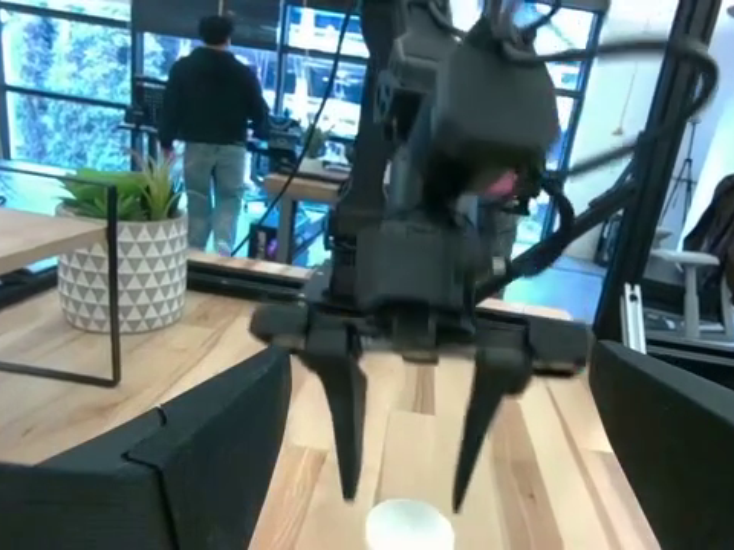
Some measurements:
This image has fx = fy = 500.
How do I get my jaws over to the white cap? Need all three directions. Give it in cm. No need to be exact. 0 to the left, 15 down and 10 forward
